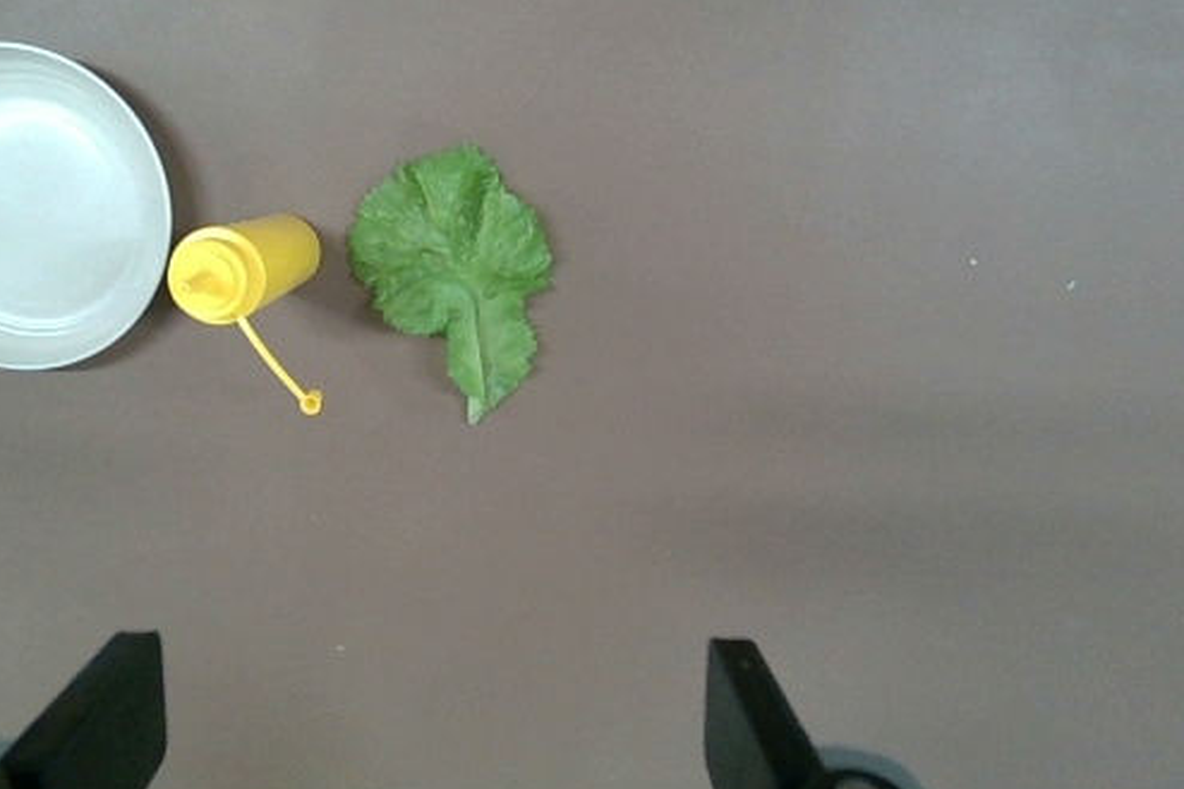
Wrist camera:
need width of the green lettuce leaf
Something like 0.139m.
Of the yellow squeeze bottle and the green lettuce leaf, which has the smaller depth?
That would be the yellow squeeze bottle.
